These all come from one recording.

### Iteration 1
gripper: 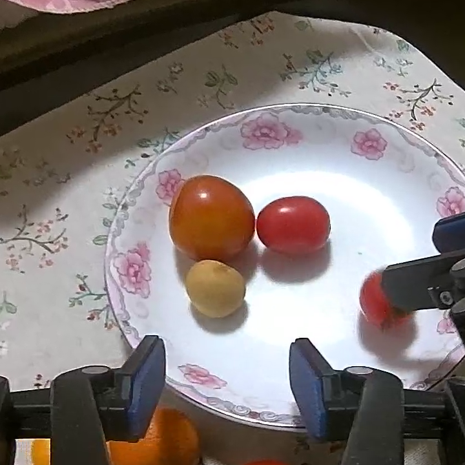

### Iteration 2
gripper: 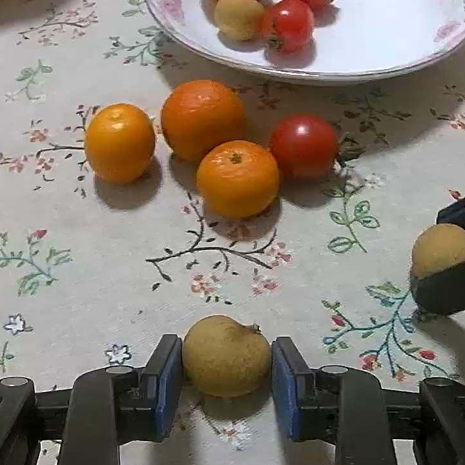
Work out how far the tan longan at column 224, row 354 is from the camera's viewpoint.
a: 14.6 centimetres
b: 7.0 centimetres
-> a
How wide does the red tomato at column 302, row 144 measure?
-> 2.7 centimetres
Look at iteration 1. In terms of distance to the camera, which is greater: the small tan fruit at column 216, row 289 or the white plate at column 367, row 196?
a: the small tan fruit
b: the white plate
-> b
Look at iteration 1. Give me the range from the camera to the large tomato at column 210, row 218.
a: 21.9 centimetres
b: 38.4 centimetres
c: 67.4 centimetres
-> a
